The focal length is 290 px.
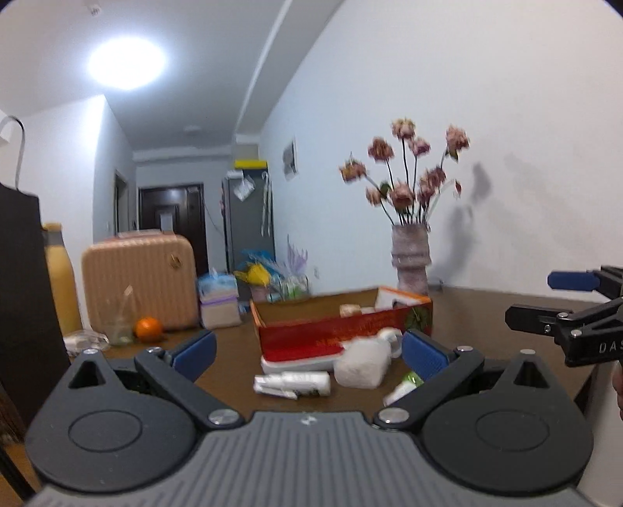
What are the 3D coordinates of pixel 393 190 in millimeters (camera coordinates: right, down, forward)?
(223, -190, 759)

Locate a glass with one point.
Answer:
(117,324)

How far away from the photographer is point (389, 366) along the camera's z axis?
1.336 ft

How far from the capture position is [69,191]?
2.053m

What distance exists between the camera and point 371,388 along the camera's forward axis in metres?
0.343

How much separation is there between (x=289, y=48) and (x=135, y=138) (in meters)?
2.832

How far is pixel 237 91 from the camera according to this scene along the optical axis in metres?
2.765

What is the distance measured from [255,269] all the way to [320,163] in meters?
1.357

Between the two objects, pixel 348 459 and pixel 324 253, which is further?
pixel 324 253

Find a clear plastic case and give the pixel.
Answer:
(360, 367)

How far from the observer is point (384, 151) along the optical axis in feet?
2.505

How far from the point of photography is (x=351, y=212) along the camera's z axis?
5.537 ft

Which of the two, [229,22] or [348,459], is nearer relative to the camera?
[348,459]

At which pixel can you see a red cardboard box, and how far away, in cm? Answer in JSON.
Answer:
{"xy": [343, 335], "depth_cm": 46.7}

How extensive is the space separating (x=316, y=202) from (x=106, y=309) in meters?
1.763

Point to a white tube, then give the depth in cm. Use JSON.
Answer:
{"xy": [292, 384], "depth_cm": 33.7}

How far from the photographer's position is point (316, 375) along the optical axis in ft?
1.127

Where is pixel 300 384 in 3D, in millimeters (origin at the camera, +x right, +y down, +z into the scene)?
(-14, 152, 335)

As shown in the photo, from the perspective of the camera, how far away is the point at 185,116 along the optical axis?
3.148m

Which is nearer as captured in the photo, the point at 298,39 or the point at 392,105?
the point at 392,105

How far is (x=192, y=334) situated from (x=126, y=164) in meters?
4.064
